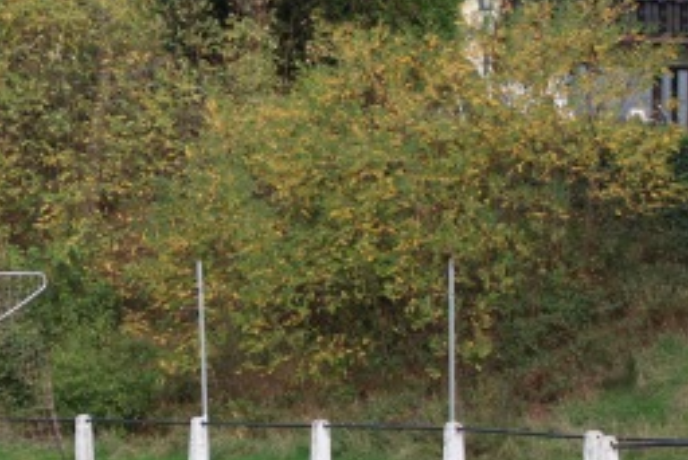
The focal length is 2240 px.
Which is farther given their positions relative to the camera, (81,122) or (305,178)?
(81,122)

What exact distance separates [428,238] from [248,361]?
143 inches

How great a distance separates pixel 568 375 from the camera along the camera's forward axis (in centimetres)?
3379

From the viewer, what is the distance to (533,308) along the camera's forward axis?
34.0 meters

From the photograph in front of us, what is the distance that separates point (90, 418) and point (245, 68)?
10.4 m

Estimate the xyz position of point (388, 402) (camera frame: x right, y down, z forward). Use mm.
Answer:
(656, 2547, 33177)

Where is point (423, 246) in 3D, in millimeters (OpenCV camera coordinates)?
(1143, 234, 32478)

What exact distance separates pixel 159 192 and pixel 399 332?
19.5 ft

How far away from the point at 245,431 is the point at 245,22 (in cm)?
1007

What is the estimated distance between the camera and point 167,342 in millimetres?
34803

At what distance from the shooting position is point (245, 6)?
143ft

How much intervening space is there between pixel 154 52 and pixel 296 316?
8798mm

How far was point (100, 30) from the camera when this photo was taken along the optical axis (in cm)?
3997

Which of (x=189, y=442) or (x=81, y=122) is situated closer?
(x=189, y=442)

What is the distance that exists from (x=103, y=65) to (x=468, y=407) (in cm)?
1053

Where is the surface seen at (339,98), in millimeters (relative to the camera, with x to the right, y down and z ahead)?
(-66, -2050, 34963)

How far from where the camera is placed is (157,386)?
34746 mm

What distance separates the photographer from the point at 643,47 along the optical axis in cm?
3594

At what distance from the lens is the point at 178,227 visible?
3473 cm

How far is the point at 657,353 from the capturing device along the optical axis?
33.9 m
